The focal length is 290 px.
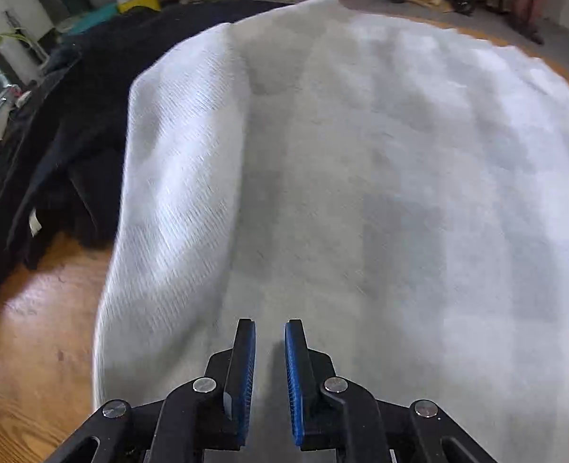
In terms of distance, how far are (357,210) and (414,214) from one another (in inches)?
1.65

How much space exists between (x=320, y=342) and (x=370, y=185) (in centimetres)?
11.0

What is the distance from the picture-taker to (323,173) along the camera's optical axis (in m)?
0.200

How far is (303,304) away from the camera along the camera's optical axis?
0.164 m

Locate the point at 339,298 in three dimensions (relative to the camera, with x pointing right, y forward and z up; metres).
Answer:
(0.033, 0.167, -0.040)

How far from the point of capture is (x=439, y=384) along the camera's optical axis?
0.473 feet

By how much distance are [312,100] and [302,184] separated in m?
0.085

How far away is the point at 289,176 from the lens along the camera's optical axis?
0.648ft

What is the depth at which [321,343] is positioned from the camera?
0.156m

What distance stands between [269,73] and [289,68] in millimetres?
21

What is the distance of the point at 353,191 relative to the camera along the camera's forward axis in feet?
0.638

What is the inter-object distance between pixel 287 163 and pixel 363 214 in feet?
0.208

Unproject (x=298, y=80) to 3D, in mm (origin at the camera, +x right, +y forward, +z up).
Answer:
(14, 233, 134)

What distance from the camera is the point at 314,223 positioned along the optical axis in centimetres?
18.3

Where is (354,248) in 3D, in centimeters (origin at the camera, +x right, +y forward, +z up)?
(4.4, 17.9, -1.0)

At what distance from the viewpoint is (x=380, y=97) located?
8.99 inches

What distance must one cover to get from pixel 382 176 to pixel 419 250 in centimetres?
5.9

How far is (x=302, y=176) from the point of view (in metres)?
0.198
